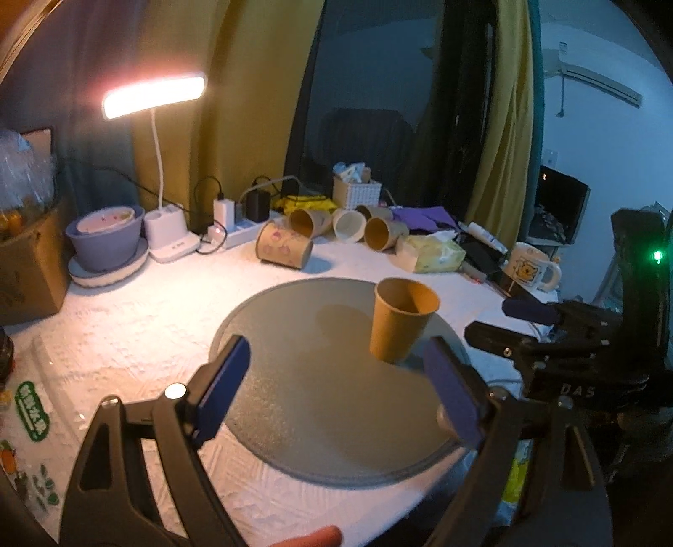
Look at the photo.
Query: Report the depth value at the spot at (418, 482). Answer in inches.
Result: 6.1
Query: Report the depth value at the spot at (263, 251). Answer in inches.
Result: 16.7
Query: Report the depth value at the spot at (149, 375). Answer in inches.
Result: 8.0
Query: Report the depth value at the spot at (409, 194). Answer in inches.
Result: 47.7
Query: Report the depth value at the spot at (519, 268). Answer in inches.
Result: 18.5
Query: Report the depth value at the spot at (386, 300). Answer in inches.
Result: 11.1
